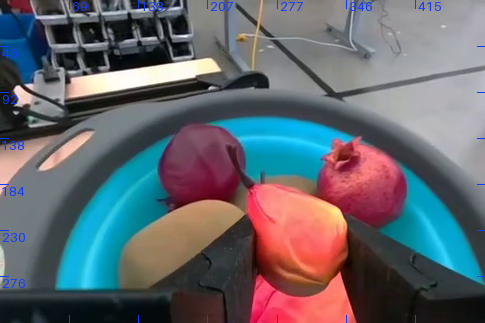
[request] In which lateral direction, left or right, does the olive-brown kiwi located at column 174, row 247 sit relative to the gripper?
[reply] left
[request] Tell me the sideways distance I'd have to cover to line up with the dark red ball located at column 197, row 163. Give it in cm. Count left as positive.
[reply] 4.4
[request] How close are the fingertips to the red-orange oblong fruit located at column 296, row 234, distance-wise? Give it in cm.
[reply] 2.2
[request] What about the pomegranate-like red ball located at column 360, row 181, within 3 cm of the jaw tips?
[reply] no
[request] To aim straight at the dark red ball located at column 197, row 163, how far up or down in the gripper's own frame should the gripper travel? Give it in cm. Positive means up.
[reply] 0.7
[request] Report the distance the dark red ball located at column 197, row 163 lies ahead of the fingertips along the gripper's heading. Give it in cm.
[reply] 4.6
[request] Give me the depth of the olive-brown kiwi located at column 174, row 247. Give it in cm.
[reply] 12.6
